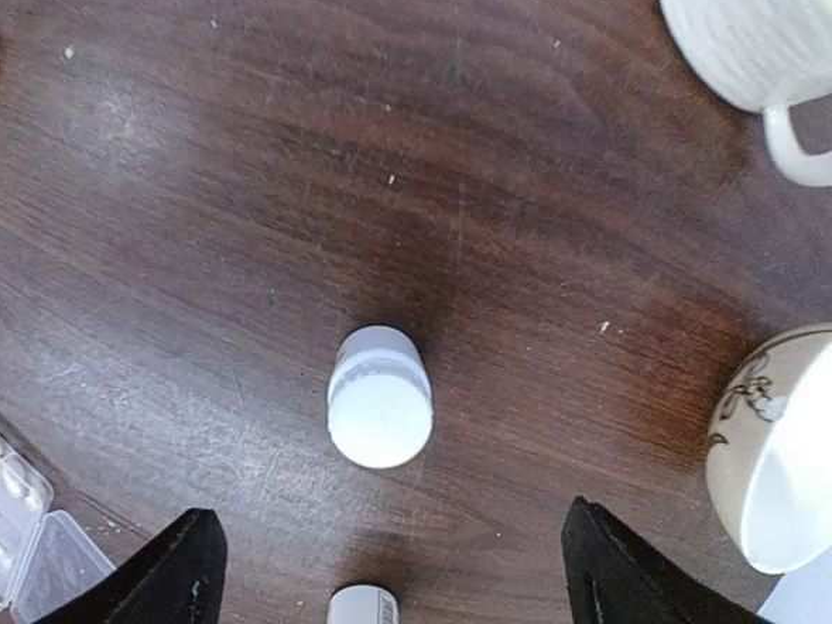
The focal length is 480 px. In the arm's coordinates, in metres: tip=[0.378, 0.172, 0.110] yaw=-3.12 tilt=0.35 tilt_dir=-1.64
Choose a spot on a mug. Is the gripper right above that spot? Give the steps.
Mug: pixel (745, 9)
Going straight down, the gripper lands at: (389, 464)
Error right in the picture ≈ 0.137 m
Error up in the picture ≈ 0.153 m
Picture right, in the arm's axes = (cos(yaw), sin(yaw)) = (cos(-3.12), sin(-3.12)) = (-1.000, -0.022)
Picture up, in the arm's axes = (-sin(yaw), cos(yaw)) = (0.022, -1.000)
Move = error right · picture right + error up · picture up = 0.137 · (-1.000, -0.022) + 0.153 · (0.022, -1.000) = (-0.134, -0.156) m
Target = tip + move = (0.378, 0.172) + (-0.134, -0.156) = (0.244, 0.016) m
Length of the move = √((-0.134)² + (-0.156)²) = 0.206 m
Lined up (within 0.02 m)? 0.206 ≥ 0.02, so no
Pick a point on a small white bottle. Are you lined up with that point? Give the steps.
Small white bottle: pixel (377, 394)
Going straight down, the gripper lands at: (389, 464)
Error right in the picture ≈ -0.004 m
Error up in the picture ≈ 0.021 m
Picture right, in the arm's axes = (cos(yaw), sin(yaw)) = (cos(-3.12), sin(-3.12)) = (-1.000, -0.022)
Picture up, in the arm's axes = (-sin(yaw), cos(yaw)) = (0.022, -1.000)
Move = error right · picture right + error up · picture up = -0.004 · (-1.000, -0.022) + 0.021 · (0.022, -1.000) = (0.004, -0.021) m
Target = tip + move = (0.378, 0.172) + (0.004, -0.021) = (0.382, 0.151) m
Length of the move = √(0.004² + (-0.021)²) = 0.021 m
Lined up (within 0.02 m)? 0.021 ≥ 0.02, so no
